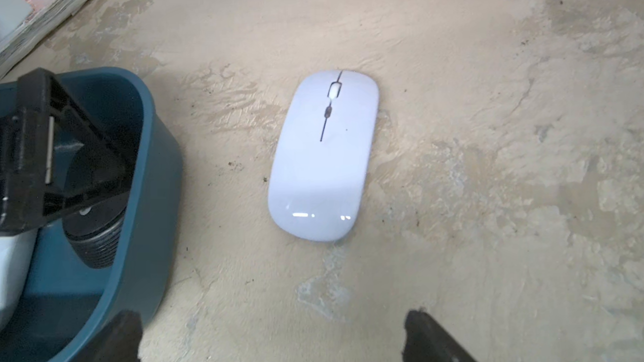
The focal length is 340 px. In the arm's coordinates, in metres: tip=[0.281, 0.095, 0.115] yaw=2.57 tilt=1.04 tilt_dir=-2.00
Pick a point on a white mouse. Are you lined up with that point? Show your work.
White mouse: pixel (319, 170)
Where the gripper would land, going straight down: (320, 351)
Gap right in the image ≈ 0.009 m
Gap up in the image ≈ 0.086 m
Image right, in the arm's axes = (cos(yaw), sin(yaw)) = (cos(2.57), sin(2.57)) = (-0.841, 0.541)
Image up, in the arm's axes = (-sin(yaw), cos(yaw)) = (-0.541, -0.841)
Move = gap right * image right + gap up * image up = 0.009 * (-0.841, 0.541) + 0.086 * (-0.541, -0.841) = (-0.054, -0.067) m
Target = tip + move = (0.281, 0.095) + (-0.054, -0.067) = (0.227, 0.028) m
Length of the move = sqrt((-0.054)^2 + (-0.067)^2) = 0.086 m
Lined up (within 0.02 m)? 0.086 >= 0.02, so no
